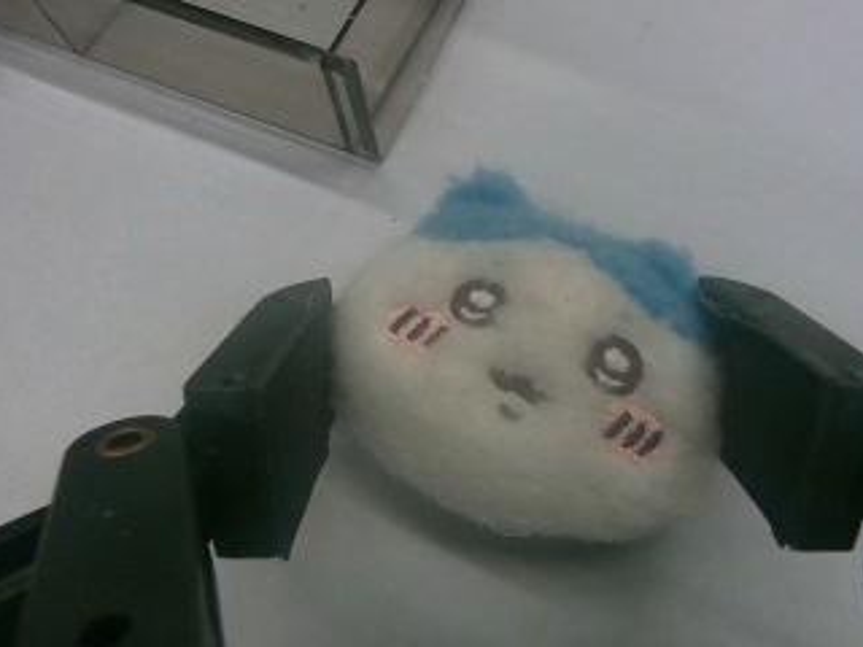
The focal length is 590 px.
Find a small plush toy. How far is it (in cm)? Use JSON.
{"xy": [529, 378], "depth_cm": 7.2}
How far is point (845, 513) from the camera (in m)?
0.070
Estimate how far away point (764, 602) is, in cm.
9.9
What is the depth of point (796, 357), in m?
0.069
